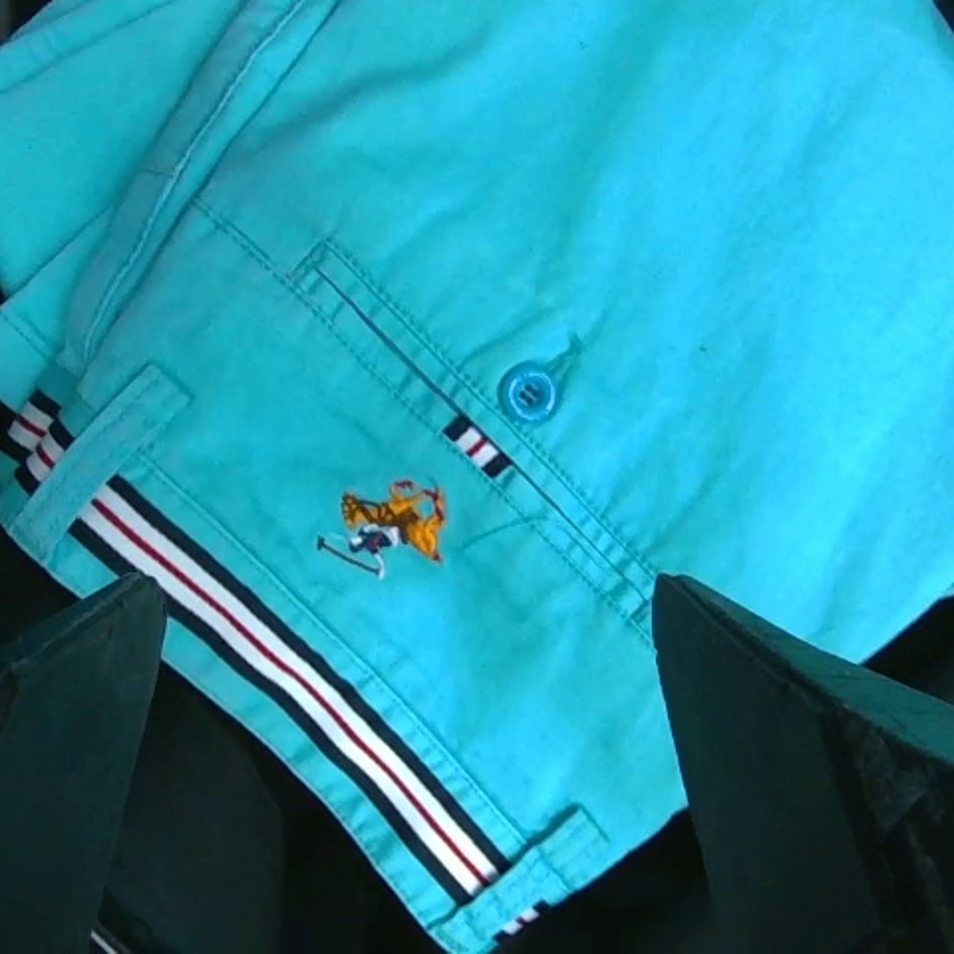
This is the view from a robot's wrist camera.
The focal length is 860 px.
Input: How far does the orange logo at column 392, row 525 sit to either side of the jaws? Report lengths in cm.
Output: 0.3 cm to the left
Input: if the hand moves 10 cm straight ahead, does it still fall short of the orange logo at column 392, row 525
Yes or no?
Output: No
